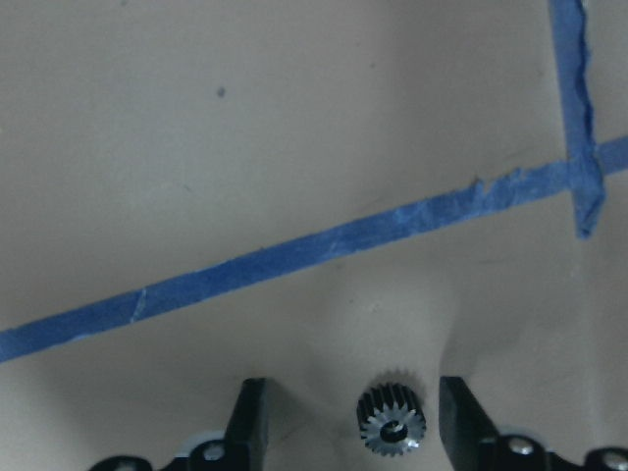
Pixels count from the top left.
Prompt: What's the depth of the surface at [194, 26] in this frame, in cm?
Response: About 11.7 cm.

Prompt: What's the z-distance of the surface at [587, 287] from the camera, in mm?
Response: 146 mm, roughly.

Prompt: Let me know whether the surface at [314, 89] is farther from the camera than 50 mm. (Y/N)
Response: Y.

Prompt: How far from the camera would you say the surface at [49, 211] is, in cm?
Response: Somewhere near 13.0 cm.

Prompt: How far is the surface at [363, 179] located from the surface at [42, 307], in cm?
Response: That's roughly 10.5 cm.

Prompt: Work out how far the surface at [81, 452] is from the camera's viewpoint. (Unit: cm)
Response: That's 15.8 cm.

